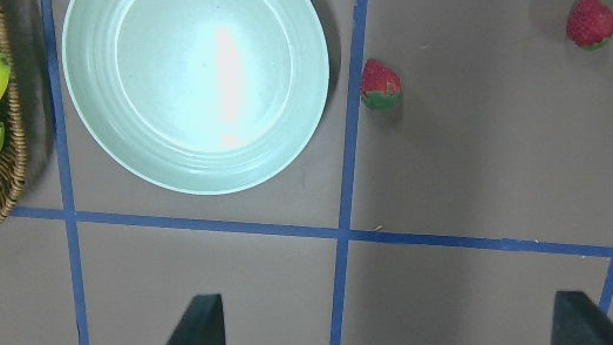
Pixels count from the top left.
Prompt: Cropping away the half of the image with the strawberry at pixel (590, 28), which half would be kept, left or right? Answer in JSON.
Response: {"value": "left"}

Prompt: Suppose the plate at pixel (196, 54) gets bumped leftward in the photo. Does that move it toward the centre? Answer in JSON.
Response: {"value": "no"}

Prompt: Pushing it toward the image centre, which direction does the strawberry at pixel (590, 28) go: left or right? Answer in JSON.
Response: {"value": "left"}

